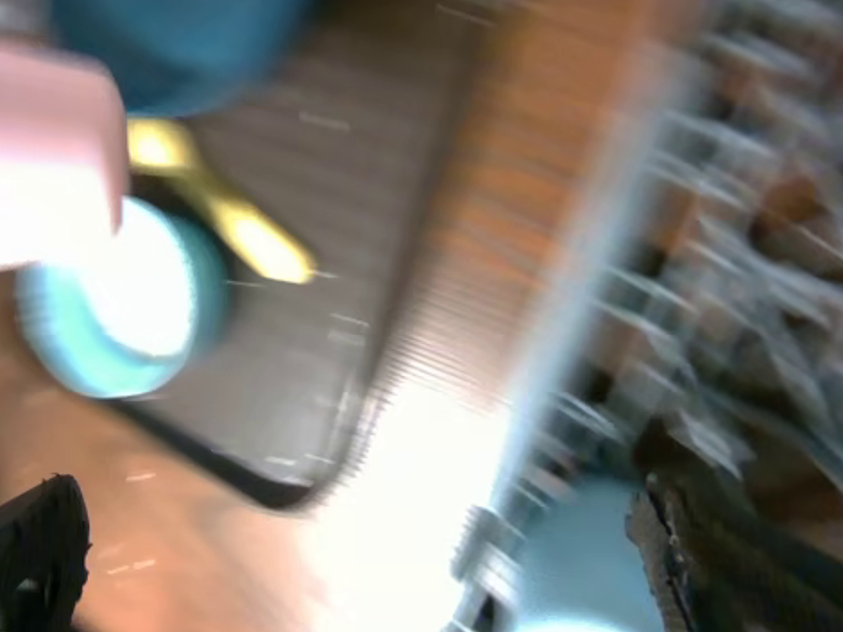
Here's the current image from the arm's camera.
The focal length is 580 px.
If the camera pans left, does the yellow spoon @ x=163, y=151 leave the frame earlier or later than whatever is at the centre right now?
later

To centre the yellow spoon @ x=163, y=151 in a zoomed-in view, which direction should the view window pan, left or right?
left

